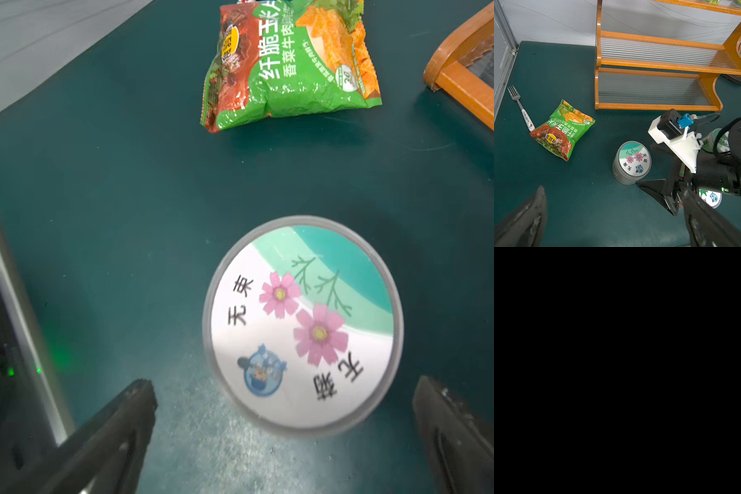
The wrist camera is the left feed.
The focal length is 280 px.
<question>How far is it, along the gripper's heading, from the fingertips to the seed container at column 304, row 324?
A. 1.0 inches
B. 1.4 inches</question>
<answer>A.</answer>
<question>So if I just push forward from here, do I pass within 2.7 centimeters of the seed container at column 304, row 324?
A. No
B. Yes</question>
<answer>B.</answer>
